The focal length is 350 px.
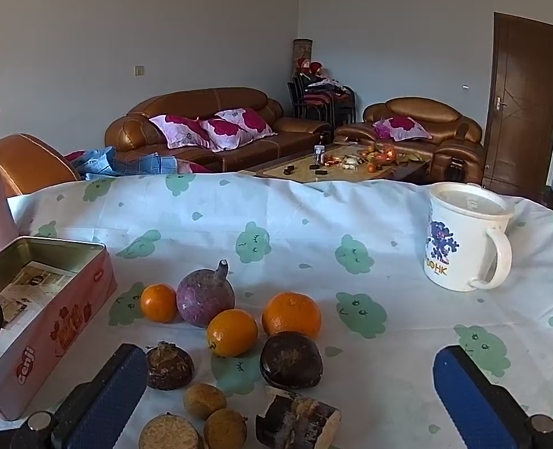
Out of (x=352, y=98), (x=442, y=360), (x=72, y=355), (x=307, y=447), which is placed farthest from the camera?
(x=352, y=98)

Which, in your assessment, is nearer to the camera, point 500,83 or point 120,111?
point 120,111

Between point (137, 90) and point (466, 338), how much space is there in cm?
306.0

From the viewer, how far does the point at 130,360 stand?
0.312 ft

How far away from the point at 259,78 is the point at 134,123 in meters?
1.953

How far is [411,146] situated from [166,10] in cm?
260.5

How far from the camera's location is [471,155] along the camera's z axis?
2840mm

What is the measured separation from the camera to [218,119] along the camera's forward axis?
2.870 metres

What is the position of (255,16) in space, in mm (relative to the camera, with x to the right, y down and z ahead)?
(-273, -2480, 3577)

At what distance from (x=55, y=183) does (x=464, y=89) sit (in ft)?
13.359

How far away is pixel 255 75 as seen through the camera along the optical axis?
382.6 centimetres

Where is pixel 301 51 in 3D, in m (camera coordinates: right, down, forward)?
(0.325, -2.370, 4.299)

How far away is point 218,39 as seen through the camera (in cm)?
324.4

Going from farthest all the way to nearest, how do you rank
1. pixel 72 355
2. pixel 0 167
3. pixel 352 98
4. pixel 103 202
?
pixel 352 98, pixel 0 167, pixel 103 202, pixel 72 355

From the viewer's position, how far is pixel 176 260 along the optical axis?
38.9 centimetres

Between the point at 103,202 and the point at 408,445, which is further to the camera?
the point at 103,202

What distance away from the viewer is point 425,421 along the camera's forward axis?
0.624ft

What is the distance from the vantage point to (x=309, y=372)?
22.0 centimetres

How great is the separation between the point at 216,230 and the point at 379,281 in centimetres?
21.3

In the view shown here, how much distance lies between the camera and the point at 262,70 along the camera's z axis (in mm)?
3920

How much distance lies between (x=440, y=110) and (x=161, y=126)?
9.377ft

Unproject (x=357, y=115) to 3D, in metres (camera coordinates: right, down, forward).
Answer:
(1.013, -1.393, 4.185)

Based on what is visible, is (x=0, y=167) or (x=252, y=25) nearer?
(x=0, y=167)
